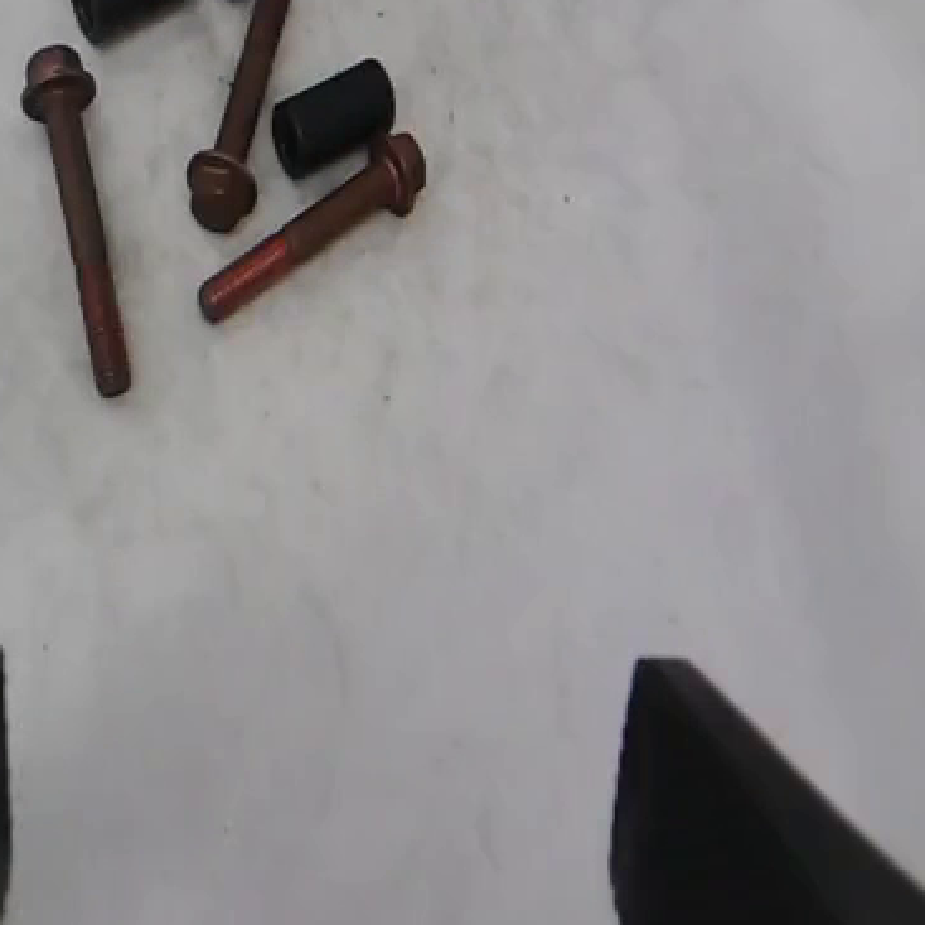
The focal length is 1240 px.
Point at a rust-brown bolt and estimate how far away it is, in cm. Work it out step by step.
Pixel: (391, 180)
Opposite edges: (217, 322), (420, 152)
Size in pixels = sqrt((420 - 217)^2 + (322 - 152)^2) = 265 px
Actual size ≈ 6.7 cm
Distance from the camera = focal length * actual size / size in pixels = 1240 * 6.7 / 265 = 31.4 cm
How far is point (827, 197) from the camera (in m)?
0.342
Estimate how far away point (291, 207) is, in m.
0.309
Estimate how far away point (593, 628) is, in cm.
28.0
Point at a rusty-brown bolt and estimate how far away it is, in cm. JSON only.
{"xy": [218, 175], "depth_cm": 29.4}
